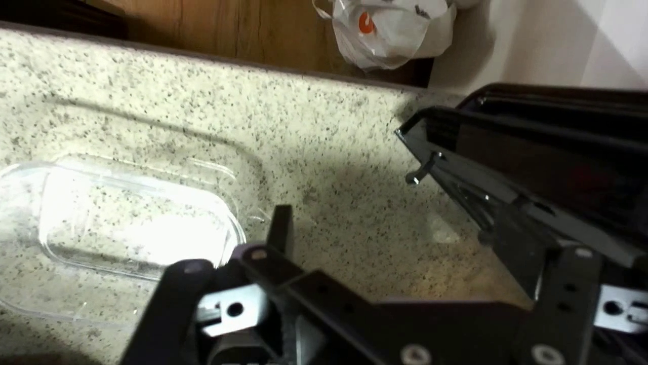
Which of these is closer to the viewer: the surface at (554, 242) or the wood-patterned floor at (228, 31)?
The surface at (554, 242).

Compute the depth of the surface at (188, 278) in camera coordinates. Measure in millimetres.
102 mm.

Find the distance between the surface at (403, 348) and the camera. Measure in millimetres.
71 mm.

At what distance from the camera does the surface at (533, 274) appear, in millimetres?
131 mm.

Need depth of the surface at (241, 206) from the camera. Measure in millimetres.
360 mm.

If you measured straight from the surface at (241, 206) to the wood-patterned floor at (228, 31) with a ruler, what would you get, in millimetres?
882 mm.

